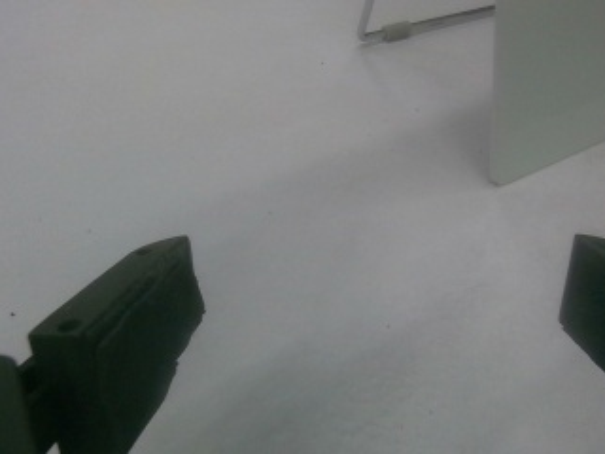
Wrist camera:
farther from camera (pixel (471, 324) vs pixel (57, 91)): pixel (57, 91)
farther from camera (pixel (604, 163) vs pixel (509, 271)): pixel (604, 163)
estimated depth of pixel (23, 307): 0.145m
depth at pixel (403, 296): 0.143m
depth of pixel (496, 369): 0.125m
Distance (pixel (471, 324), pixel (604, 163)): 0.122m
